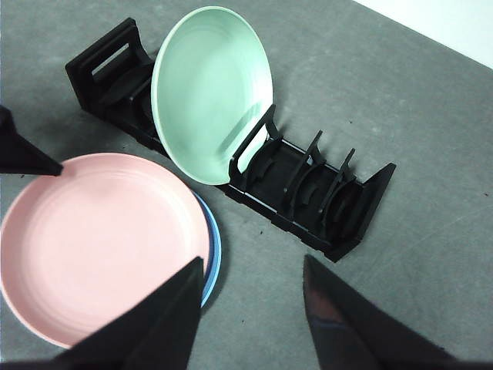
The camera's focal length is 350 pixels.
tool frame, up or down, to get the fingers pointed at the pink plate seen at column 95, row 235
Move the gripper down.
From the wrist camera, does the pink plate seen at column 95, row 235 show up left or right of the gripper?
Pretty sure it's left.
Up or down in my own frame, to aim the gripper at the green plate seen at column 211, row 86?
Move up.
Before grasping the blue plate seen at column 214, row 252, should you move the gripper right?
no
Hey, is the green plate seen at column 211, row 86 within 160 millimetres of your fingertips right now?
no
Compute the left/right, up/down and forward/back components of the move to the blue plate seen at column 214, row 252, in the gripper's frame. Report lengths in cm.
It's 4.4 centimetres to the left, 14.7 centimetres down and 24.1 centimetres forward.
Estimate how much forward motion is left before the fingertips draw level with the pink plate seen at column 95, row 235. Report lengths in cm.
Roughly 23.5 centimetres ahead of the tips.
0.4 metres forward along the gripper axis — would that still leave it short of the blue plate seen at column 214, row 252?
no
